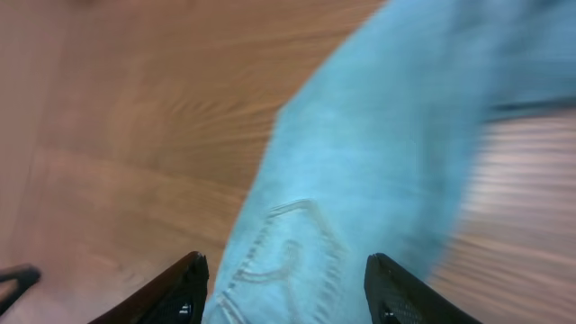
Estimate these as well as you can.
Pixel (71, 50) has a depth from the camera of 742 millimetres.
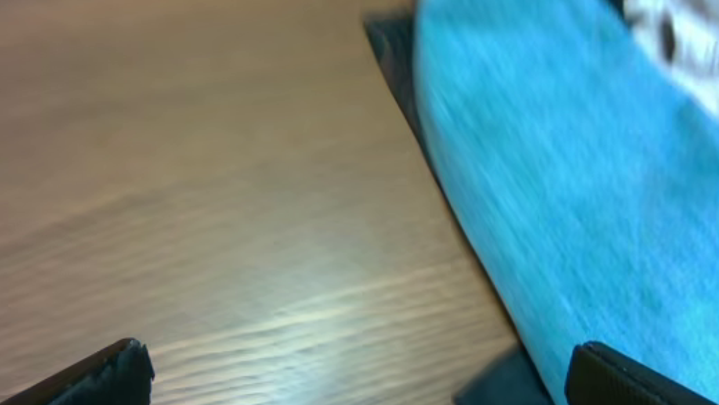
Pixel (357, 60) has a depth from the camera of 404 millimetres.
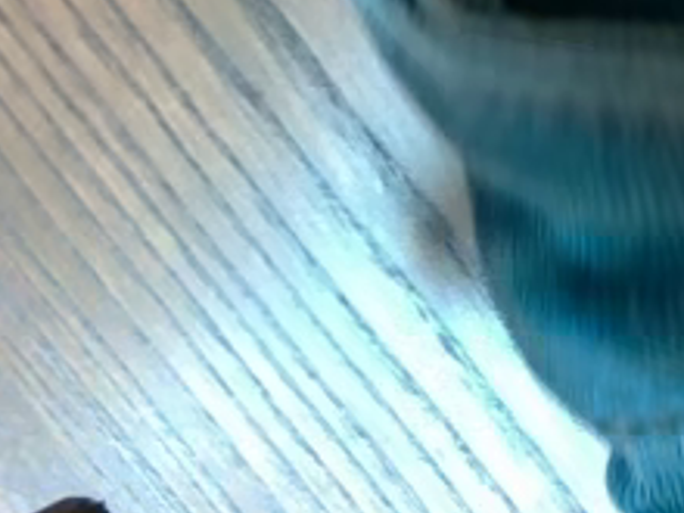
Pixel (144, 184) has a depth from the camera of 135 millimetres.
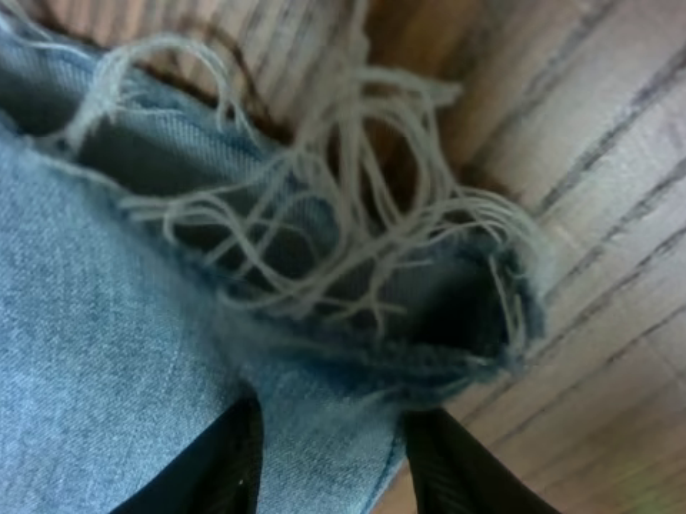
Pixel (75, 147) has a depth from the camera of 69 millimetres.
